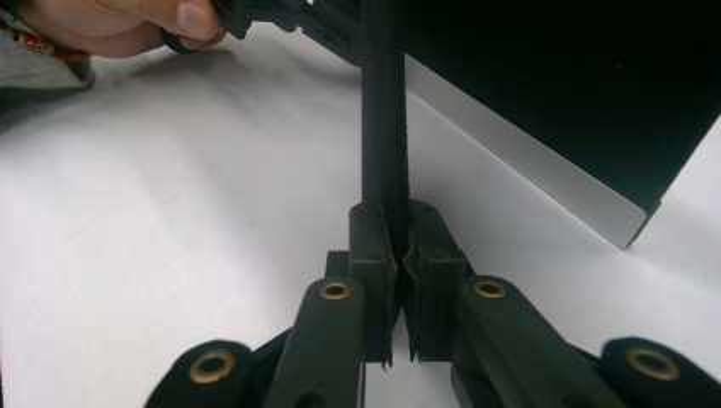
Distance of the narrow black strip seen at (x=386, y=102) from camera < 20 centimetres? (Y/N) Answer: Y.
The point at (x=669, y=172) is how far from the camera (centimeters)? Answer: 10.0
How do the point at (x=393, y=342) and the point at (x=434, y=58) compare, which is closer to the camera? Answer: point at (x=393, y=342)
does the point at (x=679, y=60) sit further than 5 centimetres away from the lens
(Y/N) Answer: Y.
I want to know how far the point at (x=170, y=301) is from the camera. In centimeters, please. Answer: 13.9
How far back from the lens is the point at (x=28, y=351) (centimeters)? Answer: 13.4
